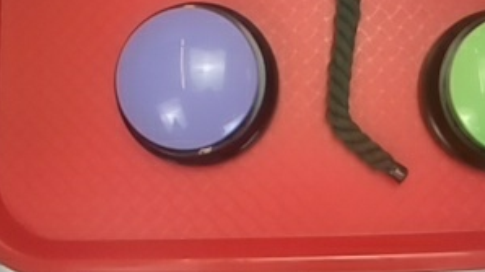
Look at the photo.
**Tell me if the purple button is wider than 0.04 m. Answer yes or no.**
Yes

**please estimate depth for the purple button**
About 0.265 m

